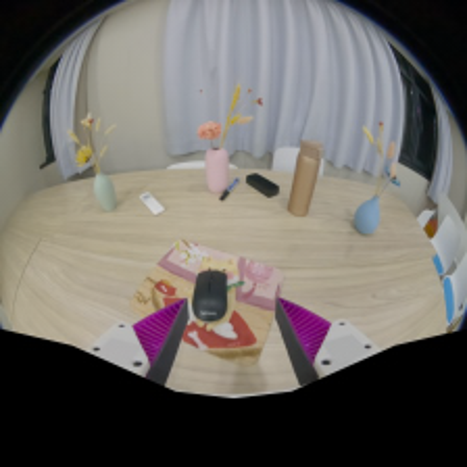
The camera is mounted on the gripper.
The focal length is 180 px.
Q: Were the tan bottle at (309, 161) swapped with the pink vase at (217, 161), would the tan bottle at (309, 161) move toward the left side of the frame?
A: yes
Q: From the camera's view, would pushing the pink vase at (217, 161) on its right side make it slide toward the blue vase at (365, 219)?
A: no
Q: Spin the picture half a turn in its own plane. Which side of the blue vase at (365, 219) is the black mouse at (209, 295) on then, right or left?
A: right
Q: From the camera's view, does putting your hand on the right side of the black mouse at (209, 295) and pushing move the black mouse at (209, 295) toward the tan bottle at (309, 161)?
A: no
